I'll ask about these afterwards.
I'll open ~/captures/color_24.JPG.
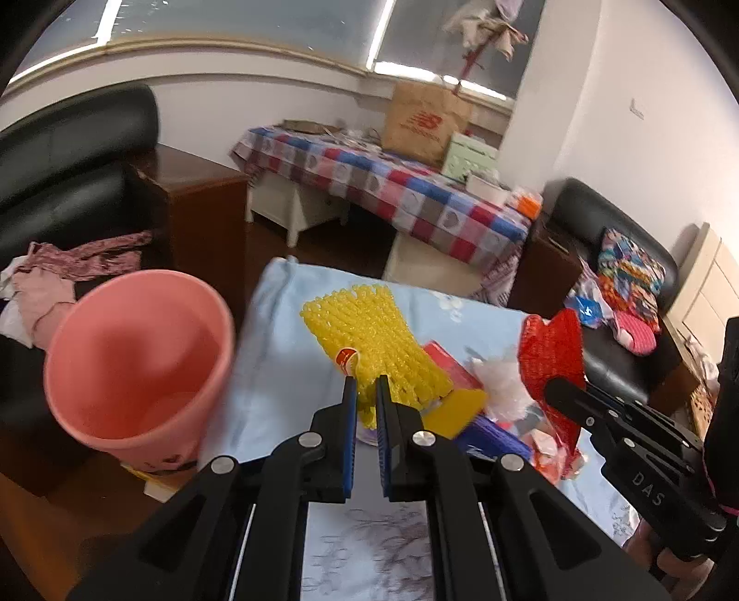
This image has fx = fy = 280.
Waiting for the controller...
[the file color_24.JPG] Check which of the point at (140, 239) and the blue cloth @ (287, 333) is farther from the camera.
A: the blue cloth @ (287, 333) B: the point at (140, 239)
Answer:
B: the point at (140, 239)
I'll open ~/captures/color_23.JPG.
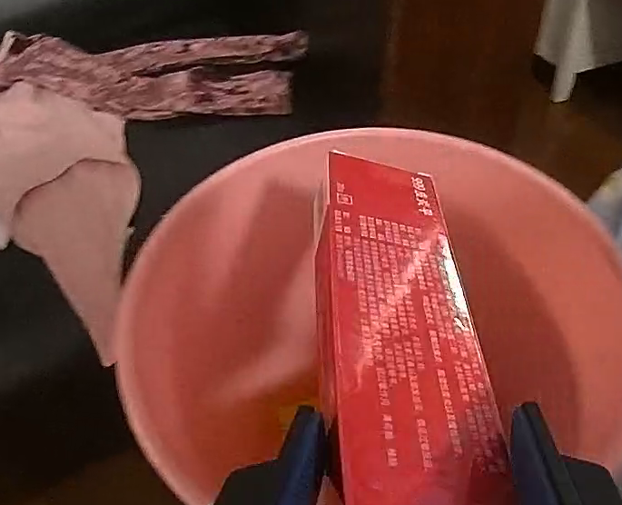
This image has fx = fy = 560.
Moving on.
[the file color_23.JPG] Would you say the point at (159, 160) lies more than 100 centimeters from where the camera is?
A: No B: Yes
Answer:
A: No
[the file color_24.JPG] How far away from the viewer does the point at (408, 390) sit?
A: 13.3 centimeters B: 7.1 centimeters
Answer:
A: 13.3 centimeters
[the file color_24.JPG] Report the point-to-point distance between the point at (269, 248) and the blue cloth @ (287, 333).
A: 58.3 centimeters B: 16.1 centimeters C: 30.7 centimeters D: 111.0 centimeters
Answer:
D: 111.0 centimeters
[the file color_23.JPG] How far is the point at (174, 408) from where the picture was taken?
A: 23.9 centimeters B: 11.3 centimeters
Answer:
A: 23.9 centimeters
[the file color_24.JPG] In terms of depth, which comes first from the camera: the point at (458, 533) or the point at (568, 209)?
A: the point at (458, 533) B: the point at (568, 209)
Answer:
A: the point at (458, 533)
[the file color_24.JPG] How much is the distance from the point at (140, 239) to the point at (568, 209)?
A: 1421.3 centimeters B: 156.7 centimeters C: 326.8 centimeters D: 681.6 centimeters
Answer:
B: 156.7 centimeters
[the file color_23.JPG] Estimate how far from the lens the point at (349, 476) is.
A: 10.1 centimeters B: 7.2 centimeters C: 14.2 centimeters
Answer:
A: 10.1 centimeters
